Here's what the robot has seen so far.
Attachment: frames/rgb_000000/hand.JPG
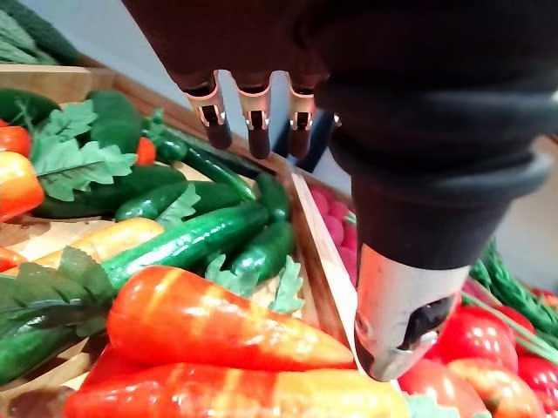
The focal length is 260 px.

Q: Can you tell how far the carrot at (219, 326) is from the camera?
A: 0.126 meters.
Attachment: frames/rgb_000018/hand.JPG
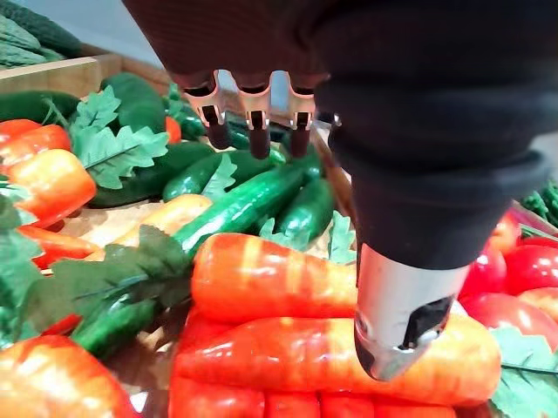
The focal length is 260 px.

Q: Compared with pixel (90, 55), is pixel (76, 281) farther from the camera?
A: No.
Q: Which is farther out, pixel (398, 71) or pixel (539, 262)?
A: Pixel (539, 262).
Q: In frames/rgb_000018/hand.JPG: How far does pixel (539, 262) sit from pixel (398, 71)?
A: 0.331 meters.
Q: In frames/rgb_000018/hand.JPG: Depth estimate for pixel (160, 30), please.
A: 0.074 meters.
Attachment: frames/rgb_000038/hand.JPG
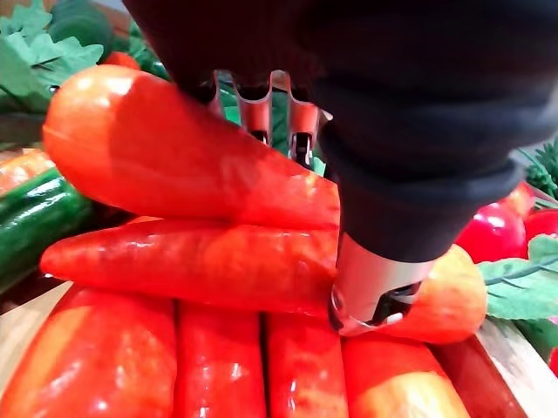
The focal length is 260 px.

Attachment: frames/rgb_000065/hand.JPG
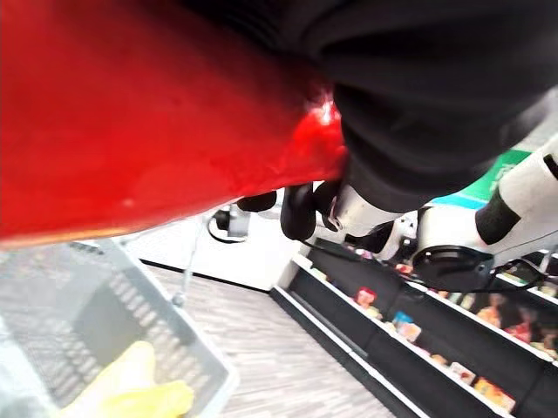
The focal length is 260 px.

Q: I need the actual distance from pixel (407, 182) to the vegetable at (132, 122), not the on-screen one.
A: 0.081 meters.
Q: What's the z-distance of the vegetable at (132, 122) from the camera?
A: 0.057 meters.
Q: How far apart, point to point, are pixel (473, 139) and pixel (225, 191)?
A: 0.067 meters.
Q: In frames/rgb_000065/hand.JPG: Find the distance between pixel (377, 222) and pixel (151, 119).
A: 0.144 meters.
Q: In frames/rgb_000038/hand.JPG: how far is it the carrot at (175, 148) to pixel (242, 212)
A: 0.034 meters.
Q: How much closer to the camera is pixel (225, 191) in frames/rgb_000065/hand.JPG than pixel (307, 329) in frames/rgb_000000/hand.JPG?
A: 0.066 meters.
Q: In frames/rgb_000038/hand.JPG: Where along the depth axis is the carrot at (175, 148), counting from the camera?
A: 0.094 meters.
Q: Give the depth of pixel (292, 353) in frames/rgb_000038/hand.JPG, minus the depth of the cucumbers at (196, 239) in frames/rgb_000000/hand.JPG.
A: -0.104 meters.
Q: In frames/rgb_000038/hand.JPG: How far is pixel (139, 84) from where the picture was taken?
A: 0.091 meters.
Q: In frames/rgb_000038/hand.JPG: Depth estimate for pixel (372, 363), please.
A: 0.103 meters.
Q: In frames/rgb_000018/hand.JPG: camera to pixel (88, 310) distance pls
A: 0.128 meters.
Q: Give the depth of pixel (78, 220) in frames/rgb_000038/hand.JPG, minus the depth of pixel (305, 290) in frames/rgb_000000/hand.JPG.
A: -0.102 meters.
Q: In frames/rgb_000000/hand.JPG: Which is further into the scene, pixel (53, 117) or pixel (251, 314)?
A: Pixel (53, 117).
